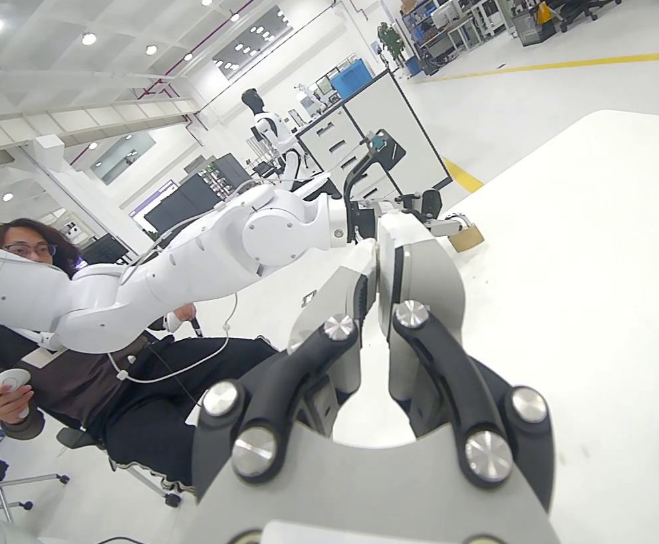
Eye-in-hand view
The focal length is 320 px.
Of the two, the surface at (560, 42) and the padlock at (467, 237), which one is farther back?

surface at (560, 42)

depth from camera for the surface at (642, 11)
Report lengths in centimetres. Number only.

211.1

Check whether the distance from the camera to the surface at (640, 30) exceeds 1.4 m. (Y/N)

Y

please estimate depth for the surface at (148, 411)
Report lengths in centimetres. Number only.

119.5

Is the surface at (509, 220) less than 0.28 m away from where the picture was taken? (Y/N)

N

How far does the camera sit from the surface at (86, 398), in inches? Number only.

46.1

